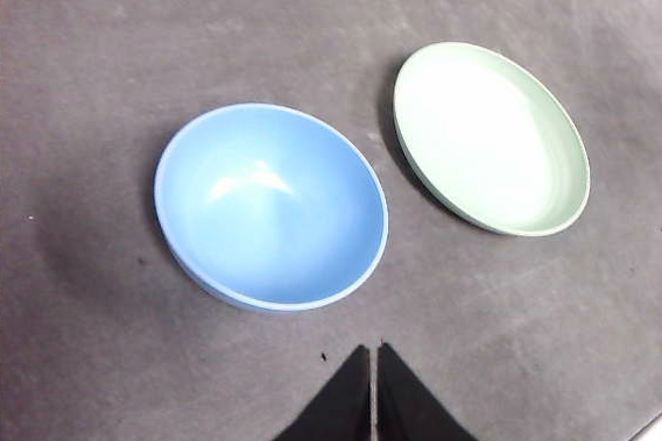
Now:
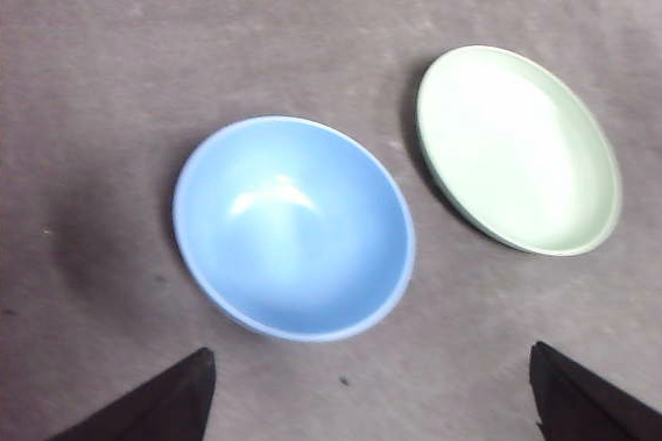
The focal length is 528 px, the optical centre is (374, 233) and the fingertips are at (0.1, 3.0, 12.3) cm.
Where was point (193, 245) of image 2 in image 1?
[173, 223]
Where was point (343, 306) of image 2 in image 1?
[321, 282]
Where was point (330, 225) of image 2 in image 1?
[309, 208]
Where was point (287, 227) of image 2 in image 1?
[268, 211]
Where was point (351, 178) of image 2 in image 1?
[329, 163]
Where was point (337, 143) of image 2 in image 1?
[314, 129]
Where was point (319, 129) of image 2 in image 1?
[297, 116]
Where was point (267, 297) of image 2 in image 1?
[248, 273]
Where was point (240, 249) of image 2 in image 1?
[222, 231]
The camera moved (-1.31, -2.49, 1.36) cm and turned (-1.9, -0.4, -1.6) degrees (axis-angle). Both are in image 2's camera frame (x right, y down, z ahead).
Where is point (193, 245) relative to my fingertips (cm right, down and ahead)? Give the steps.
In image 1: (173, 223)
Lens distortion: small
With the camera's turn undone = (173, 223) rotated by (1.9, 0.4, 1.6) degrees = (178, 200)
Parallax in y = 200 - 245 = -45 px
Pixels from centre = 200 - 233 = -33 px
Depth = (focal length × move down - pixels from centre × move ahead) / parallax = (528 × (-2.49) - (-33) × 1.36) / (-45) = (-1314.72 - (-44.88)) / (-45) = -1269.84 / (-45) = 28.2 cm
Right of the camera = (x - centre x) × depth / focal length = (193 - 374) × 28.2 / 528 = -9.7 cm
Down from the camera = (y - centre y) × depth / focal length = (245 - 233) × 28.2 / 528 = 0.6 cm
Offset = (right, down, depth) - fingertips = (-9.7, 0.6, 28.2) - (0.1, 3.0, 12.3) = (-9.8, -2.4, 15.9) cm
Would the fingertips close on that exact spot? no
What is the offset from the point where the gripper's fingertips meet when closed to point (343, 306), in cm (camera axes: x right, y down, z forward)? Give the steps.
In image 1: (321, 282)
Lens distortion: small
With the camera's turn undone = (321, 282) rotated by (1.9, 0.4, 1.6) degrees = (324, 263)
Parallax in y = 263 - 306 = -43 px
Pixels from centre = 263 - 233 = 30 px
Depth = (focal length × move down - pixels from centre × move ahead) / parallax = (528 × (-2.49) - 30 × 1.36) / (-43) = (-1314.72 - 40.8) / (-43) = -1355.52 / (-43) = 31.5 cm
Right of the camera = (x - centre x) × depth / focal length = (343 - 374) × 31.5 / 528 = -1.8 cm
Down from the camera = (y - centre y) × depth / focal length = (306 - 233) × 31.5 / 528 = 4.4 cm
Offset = (right, down, depth) - fingertips = (-1.8, 4.4, 31.5) - (0.1, 3.0, 12.3) = (-1.9, 1.4, 19.2) cm
Would the fingertips close on that exact spot? no
